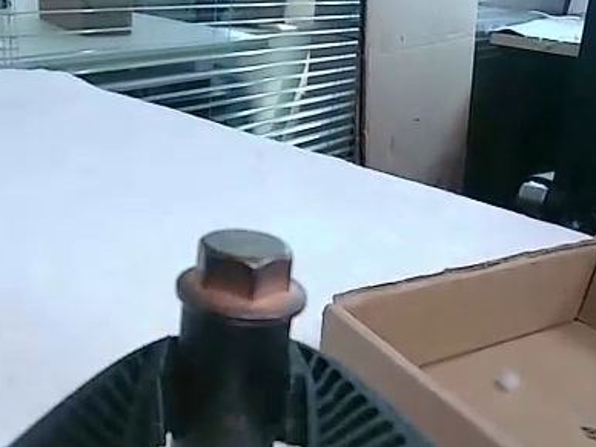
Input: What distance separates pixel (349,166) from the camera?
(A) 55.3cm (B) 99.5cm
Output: A
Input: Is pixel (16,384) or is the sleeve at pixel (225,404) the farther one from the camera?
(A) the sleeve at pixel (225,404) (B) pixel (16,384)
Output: B
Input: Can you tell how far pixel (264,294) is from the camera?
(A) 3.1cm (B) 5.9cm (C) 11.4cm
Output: C
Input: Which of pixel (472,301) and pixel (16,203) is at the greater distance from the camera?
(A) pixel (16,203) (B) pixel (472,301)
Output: A
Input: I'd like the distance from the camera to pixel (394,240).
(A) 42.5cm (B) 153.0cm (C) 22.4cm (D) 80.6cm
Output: A
